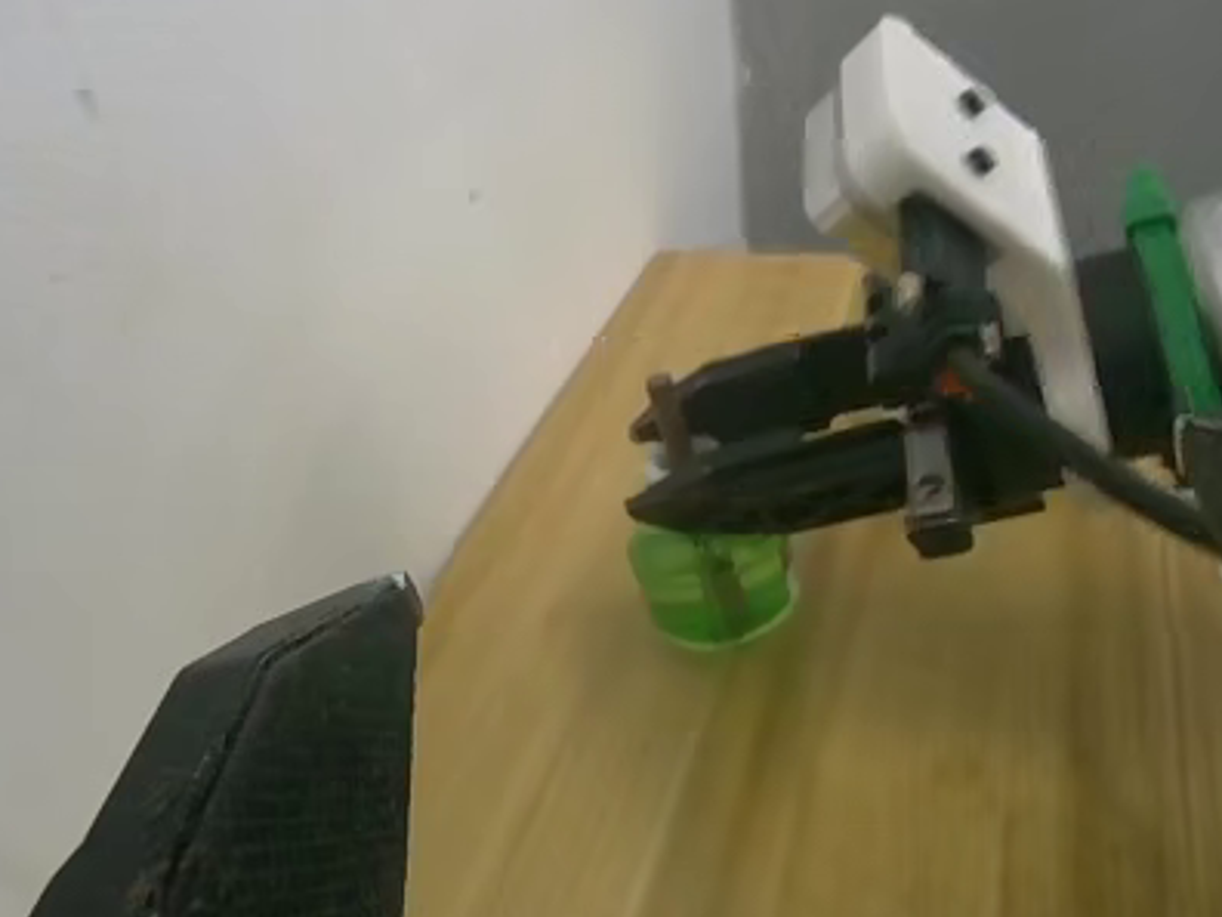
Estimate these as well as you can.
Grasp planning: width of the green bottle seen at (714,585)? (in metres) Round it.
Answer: Maybe 0.04 m.
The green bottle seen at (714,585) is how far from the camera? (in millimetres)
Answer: Estimated at 324 mm.
